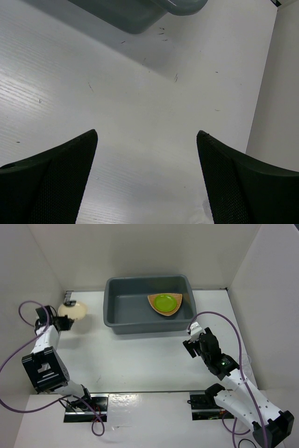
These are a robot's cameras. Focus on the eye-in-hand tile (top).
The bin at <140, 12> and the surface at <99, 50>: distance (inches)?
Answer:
3.6 inches or so.
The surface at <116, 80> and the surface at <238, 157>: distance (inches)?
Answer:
9.7 inches or so.
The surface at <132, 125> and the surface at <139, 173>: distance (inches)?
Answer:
3.2 inches or so.
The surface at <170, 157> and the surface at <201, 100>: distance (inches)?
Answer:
5.2 inches or so.
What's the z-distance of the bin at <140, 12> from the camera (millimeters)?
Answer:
About 244 millimeters from the camera.
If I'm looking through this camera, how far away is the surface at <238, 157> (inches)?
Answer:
It's roughly 3.5 inches from the lens.
